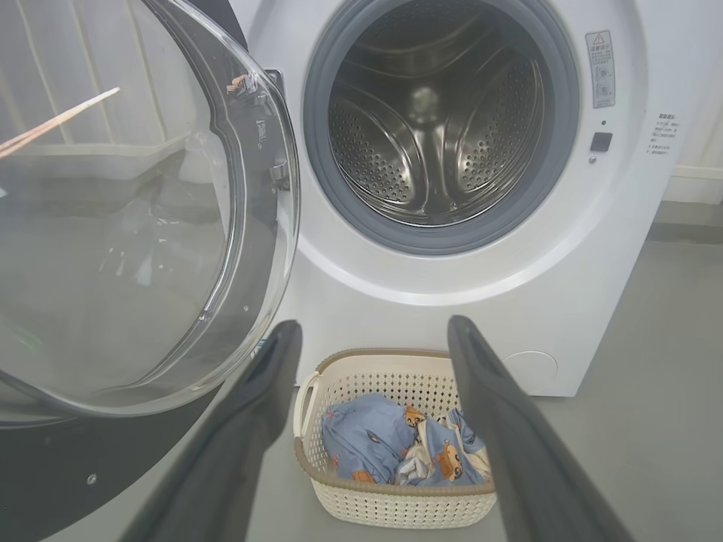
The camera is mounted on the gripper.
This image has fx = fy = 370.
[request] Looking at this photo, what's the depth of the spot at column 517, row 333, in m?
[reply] 0.575
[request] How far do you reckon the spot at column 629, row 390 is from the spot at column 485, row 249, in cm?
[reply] 44.3
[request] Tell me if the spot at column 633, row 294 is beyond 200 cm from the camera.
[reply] no
